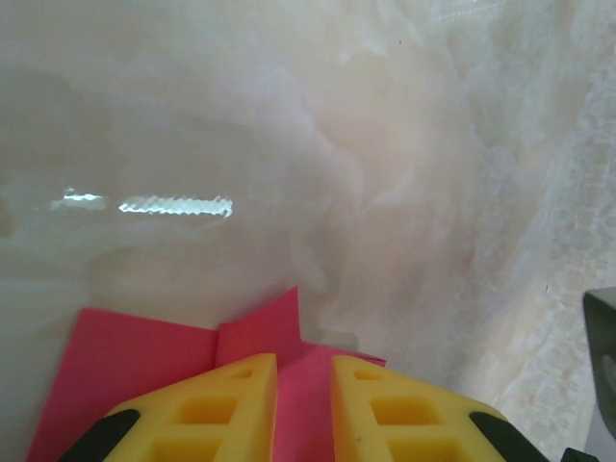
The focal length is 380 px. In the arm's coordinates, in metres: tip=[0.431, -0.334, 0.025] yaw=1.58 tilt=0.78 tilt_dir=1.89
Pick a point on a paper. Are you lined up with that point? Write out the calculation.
Paper: pixel (120, 356)
Spot straight below the gripper: (289, 362)
Offset right in the picture ≈ -0.040 m
Offset up in the picture ≈ 0.016 m
Picture right, in the arm's axes = (cos(yaw), sin(yaw)) = (cos(1.58), sin(1.58)) = (-0.009, 1.000)
Picture up, in the arm's axes = (-sin(yaw), cos(yaw)) = (-1.000, -0.009)
Move = offset right × picture right + offset up × picture up = -0.040 × (-0.009, 1.000) + 0.016 × (-1.000, -0.009) = (-0.016, -0.040) m
New position = tip + move = (0.431, -0.334) + (-0.016, -0.040) = (0.415, -0.374) m
Distance to move = √((-0.016)² + (-0.040)²) = 0.043 m
Lined up (within 0.02 m)? 0.043 ≥ 0.02, so no
